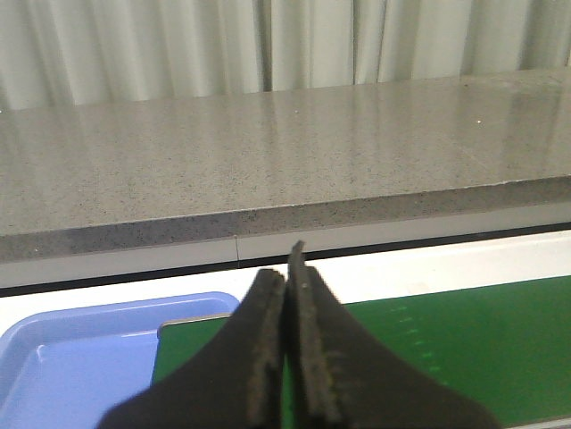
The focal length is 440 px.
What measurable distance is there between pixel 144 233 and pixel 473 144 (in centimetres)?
54.4

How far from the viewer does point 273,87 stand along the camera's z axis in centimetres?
112.2

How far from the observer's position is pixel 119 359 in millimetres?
474

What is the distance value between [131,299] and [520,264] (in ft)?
1.695

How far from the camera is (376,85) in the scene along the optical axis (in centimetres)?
113.1

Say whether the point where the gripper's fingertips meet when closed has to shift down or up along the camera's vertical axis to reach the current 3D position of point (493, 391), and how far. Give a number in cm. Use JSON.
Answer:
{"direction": "down", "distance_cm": 11.8}

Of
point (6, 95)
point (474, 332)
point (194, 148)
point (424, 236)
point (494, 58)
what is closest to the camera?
point (474, 332)

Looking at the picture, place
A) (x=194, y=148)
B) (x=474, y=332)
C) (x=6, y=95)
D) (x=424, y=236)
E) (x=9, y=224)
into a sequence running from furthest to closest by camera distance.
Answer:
(x=6, y=95)
(x=194, y=148)
(x=424, y=236)
(x=9, y=224)
(x=474, y=332)

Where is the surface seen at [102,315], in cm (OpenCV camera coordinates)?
(-20.6, 13.2, 49.7)

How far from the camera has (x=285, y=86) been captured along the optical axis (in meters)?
1.129

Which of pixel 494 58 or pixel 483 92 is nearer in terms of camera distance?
pixel 483 92

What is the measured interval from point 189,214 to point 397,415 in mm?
532

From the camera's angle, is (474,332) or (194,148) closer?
(474,332)

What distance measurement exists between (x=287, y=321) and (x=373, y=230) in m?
0.531

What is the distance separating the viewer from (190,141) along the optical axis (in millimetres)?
808

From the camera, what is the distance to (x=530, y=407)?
0.332m

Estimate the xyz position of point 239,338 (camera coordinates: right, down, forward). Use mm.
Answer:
(-8, 24, 76)

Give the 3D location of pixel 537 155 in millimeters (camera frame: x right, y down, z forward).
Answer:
(392, -65, 692)

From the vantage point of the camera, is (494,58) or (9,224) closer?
(9,224)

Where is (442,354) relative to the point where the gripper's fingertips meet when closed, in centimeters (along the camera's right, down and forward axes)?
(13.5, 10.3, 26.6)

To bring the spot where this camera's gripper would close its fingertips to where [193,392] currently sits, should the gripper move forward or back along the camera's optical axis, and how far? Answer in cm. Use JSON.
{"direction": "back", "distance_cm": 5.8}

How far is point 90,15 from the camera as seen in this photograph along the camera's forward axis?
39.50 inches

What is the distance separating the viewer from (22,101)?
1.044m

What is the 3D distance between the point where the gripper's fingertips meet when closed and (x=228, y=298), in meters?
0.405

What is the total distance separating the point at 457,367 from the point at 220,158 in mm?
484

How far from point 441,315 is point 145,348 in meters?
0.313

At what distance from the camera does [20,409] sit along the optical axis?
0.424m
